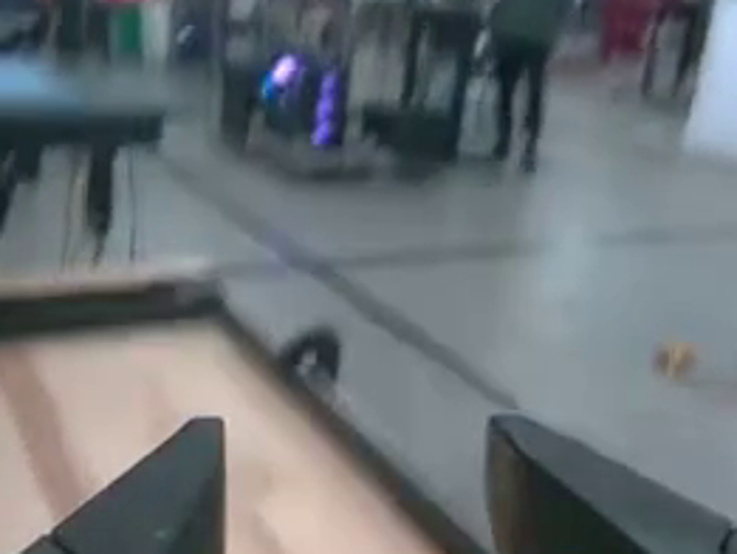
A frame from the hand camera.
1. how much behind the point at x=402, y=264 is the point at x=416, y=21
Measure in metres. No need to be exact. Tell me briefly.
Roughly 1.3 m.
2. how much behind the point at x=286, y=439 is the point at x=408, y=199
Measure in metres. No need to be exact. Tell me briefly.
Roughly 4.1 m.
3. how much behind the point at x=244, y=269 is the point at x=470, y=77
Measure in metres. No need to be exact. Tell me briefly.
Roughly 1.7 m.
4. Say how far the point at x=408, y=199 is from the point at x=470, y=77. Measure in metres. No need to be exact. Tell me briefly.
Just about 0.9 m.
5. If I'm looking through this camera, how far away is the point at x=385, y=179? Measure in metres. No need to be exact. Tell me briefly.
I'd say 5.1 m.
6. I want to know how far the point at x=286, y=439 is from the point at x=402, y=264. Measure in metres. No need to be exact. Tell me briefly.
3.1 m
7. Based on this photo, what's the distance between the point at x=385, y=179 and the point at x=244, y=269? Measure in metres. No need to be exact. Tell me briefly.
Estimated: 1.8 m.
